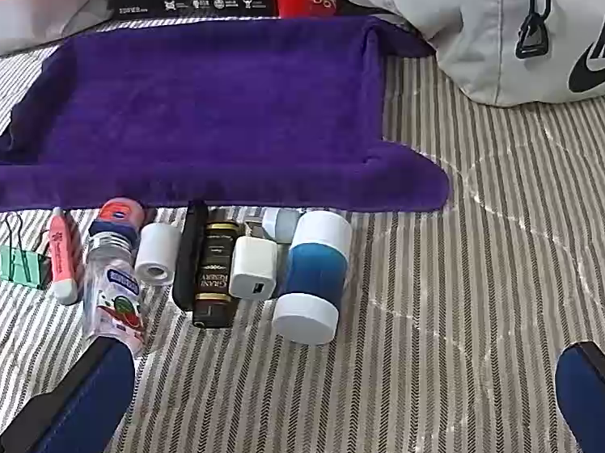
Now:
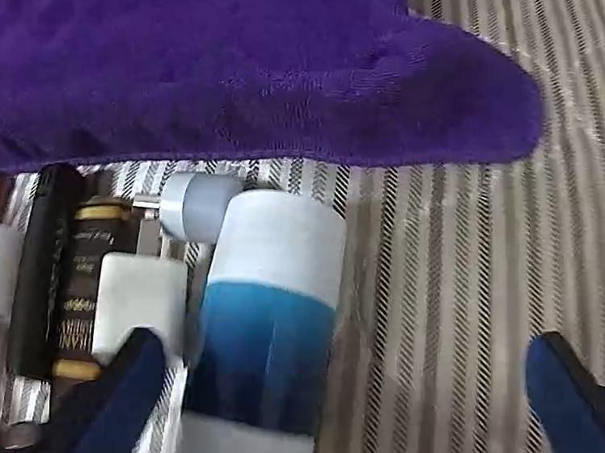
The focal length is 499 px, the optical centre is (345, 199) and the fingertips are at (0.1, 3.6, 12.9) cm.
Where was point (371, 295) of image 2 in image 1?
[361, 269]
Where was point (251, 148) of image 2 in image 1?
[301, 202]
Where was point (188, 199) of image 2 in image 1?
[278, 218]
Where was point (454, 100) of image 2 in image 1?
[406, 183]
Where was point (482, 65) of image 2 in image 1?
[421, 167]
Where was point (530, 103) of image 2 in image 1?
[444, 186]
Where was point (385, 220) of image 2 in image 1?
[368, 236]
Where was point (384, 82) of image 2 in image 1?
[370, 173]
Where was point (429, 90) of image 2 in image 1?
[394, 177]
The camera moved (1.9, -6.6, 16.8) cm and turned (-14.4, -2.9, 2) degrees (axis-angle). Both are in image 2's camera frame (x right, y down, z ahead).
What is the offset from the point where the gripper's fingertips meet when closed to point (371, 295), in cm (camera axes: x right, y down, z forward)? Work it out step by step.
In image 1: (361, 269)
Lens distortion: small
Without the rotation = (361, 269) rotated by (14.4, 2.9, -2) degrees = (387, 142)
Parallax in y = 142 - 295 = -153 px
Pixels from centre = 142 - 199 = -57 px
Depth = (focal length * move down - pixels from centre * move ahead) / parallax = (499 * (-6.6) - (-57) * 16.8) / (-153) = (-3293.4 - (-957.6)) / (-153) = -2335.8 / (-153) = 15.3 cm
Right of the camera = (x - centre x) * depth / focal length = (371 - 345) * 15.3 / 499 = 0.8 cm
Down from the camera = (y - centre y) * depth / focal length = (295 - 199) * 15.3 / 499 = 2.9 cm
From the fingertips = (right, down, depth) - fingertips = (0.8, 2.9, 15.3) - (0.1, 3.6, 12.9) = (0.7, -0.7, 2.4) cm
Is that point where the fingertips would close? no
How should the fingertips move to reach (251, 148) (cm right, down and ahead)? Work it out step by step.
In image 1: (301, 202)
Lens distortion: small
Without the rotation = (301, 202) rotated by (14.4, 2.9, -2) degrees = (323, 75)
Parallax in y = 75 - 148 = -73 px
Pixels from centre = 75 - 199 = -124 px
Depth = (focal length * move down - pixels from centre * move ahead) / parallax = (499 * (-6.6) - (-124) * 16.8) / (-73) = (-3293.4 - (-2083.2)) / (-73) = -1210.2 / (-73) = 16.6 cm
Right of the camera = (x - centre x) * depth / focal length = (251 - 345) * 16.6 / 499 = -3.1 cm
Down from the camera = (y - centre y) * depth / focal length = (148 - 199) * 16.6 / 499 = -1.7 cm
From the fingertips = (right, down, depth) - fingertips = (-3.1, -1.7, 16.6) - (0.1, 3.6, 12.9) = (-3.2, -5.3, 3.7) cm
Is that point where the fingertips would close? no
